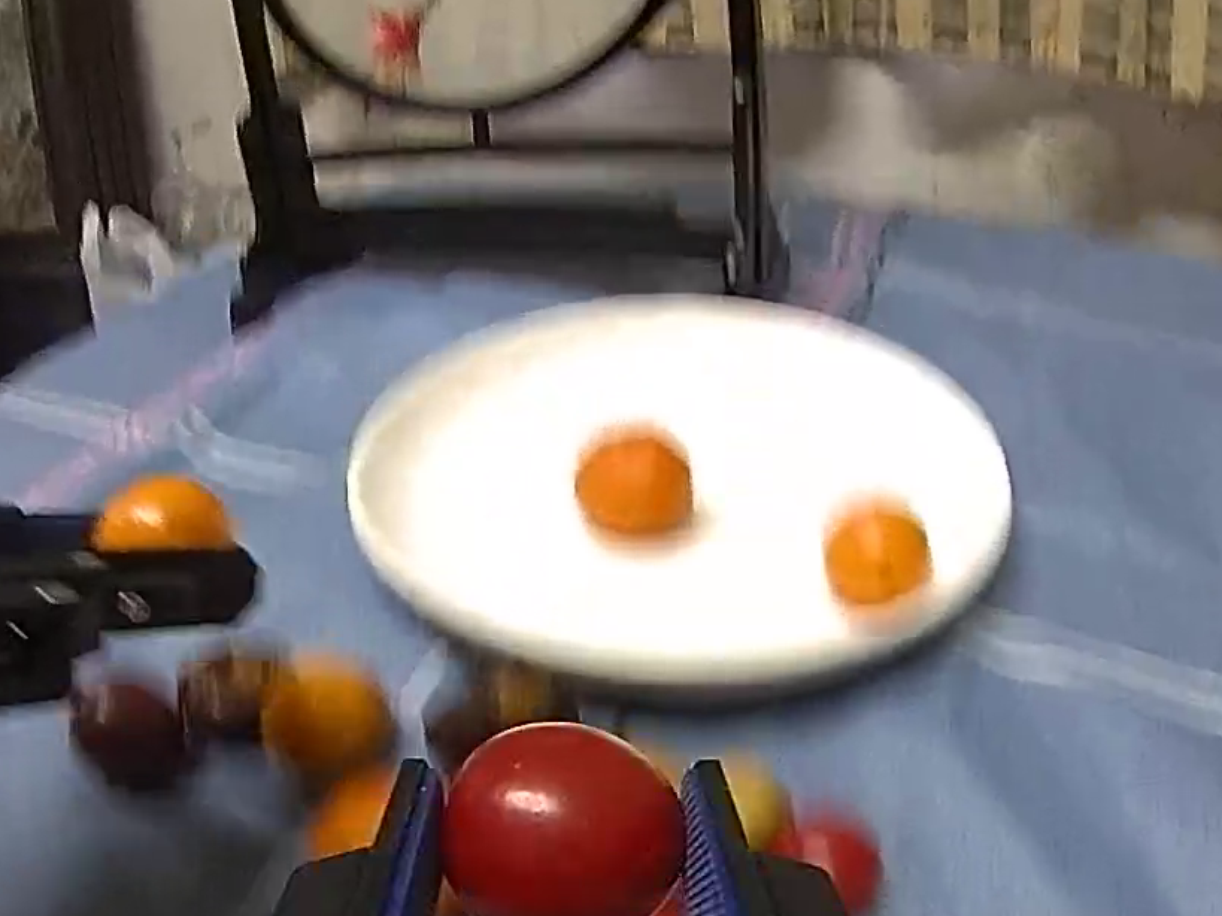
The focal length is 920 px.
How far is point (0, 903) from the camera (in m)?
0.234
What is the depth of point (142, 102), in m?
1.504
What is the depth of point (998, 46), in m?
0.845
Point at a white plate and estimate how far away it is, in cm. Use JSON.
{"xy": [794, 418], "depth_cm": 40.6}
